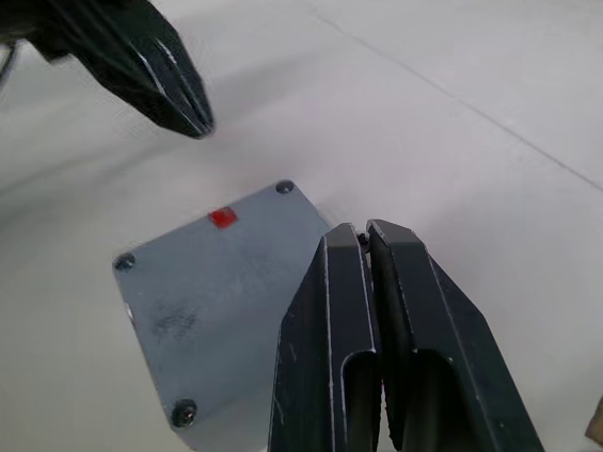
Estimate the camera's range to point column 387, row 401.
6.8 cm
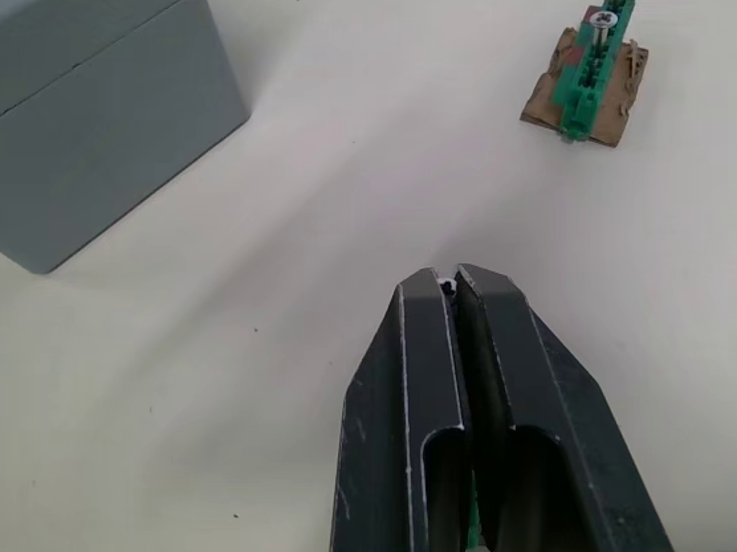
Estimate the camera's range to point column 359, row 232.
12.5 cm
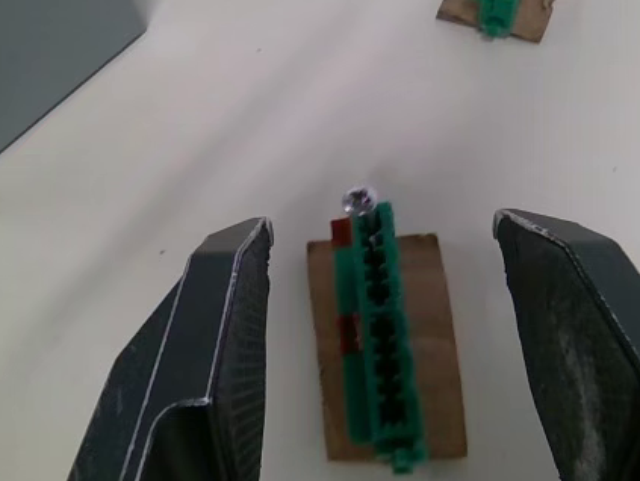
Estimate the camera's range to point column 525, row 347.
8.9 cm
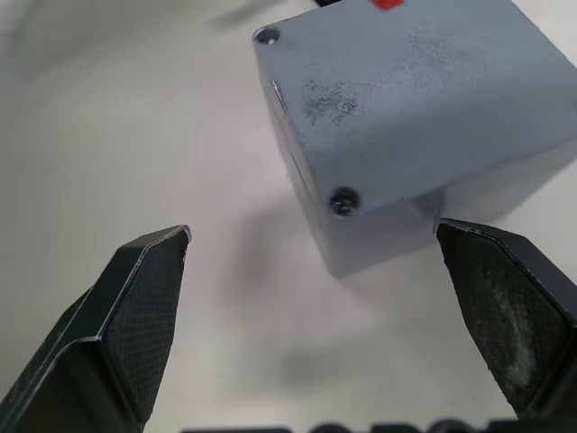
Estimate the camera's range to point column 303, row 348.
13.0 cm
